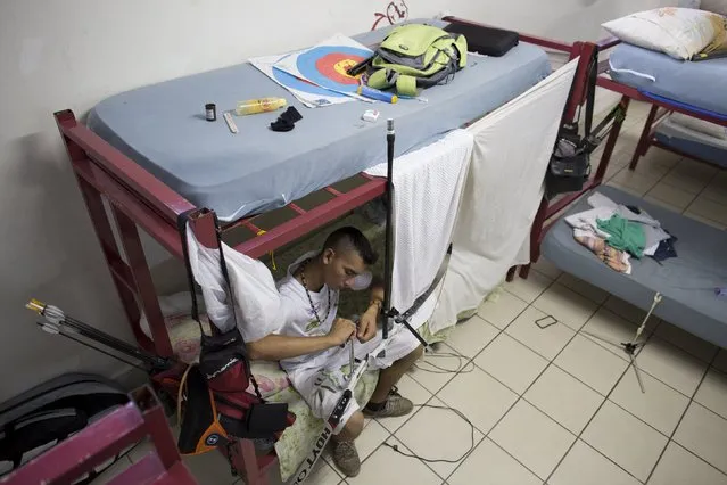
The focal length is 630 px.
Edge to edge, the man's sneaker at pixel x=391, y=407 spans 0.11 m.
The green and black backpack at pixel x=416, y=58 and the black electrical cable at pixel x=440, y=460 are 1.72 m apart.
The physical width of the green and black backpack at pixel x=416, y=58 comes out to 0.27 m.
